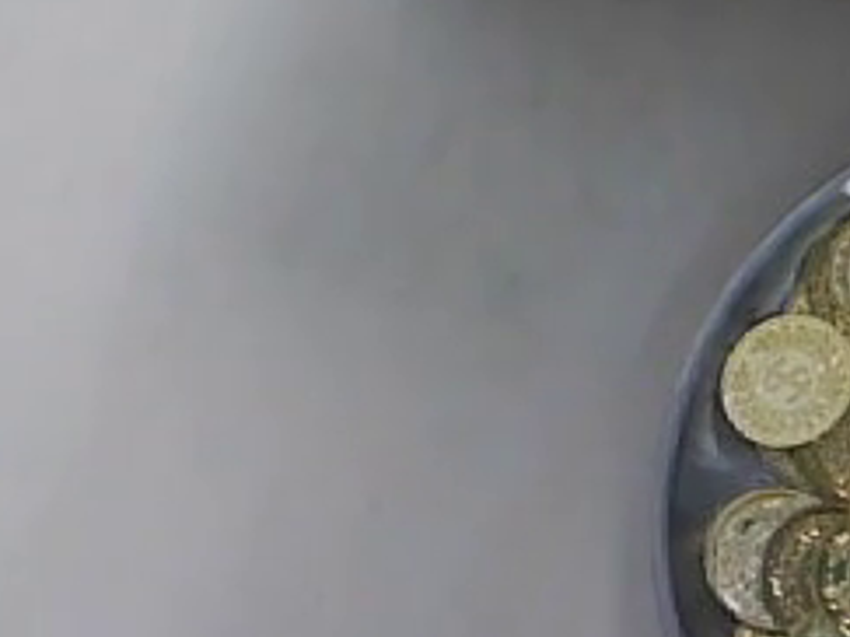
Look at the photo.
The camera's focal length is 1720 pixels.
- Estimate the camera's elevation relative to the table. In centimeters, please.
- 40.4 cm
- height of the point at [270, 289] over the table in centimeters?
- 0.0 cm
